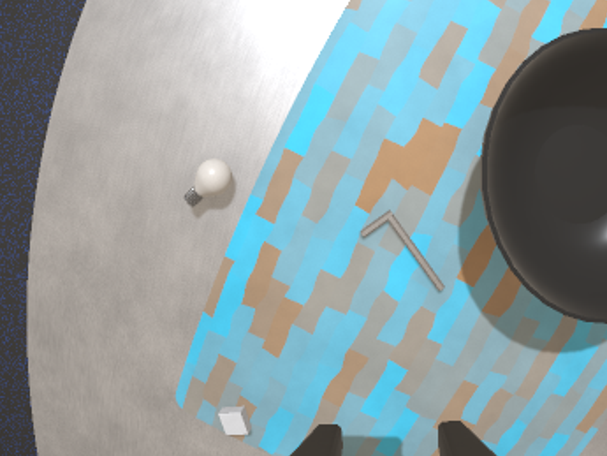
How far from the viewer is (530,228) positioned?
27.2 cm

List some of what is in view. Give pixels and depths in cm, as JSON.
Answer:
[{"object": "hex key", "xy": [407, 242], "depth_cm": 29.9}, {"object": "block", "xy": [234, 419], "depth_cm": 34.1}, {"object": "bowl", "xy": [604, 175], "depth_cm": 26.3}, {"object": "bulb", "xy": [210, 180], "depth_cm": 30.0}]

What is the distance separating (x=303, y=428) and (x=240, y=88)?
285 mm

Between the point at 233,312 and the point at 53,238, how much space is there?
199 millimetres

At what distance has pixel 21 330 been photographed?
1360 mm

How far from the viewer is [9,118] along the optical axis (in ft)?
4.109

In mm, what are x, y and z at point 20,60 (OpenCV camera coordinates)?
(-1036, -584, 1218)

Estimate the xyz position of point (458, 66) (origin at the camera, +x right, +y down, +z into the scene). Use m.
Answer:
(0.109, -0.120, 0.280)

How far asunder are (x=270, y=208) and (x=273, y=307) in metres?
0.077

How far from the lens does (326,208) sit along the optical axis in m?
0.313

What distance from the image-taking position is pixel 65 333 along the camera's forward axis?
38.3cm

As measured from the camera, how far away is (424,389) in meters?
0.317

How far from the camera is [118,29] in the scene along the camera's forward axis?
32.9cm

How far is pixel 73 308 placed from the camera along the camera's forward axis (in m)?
0.376
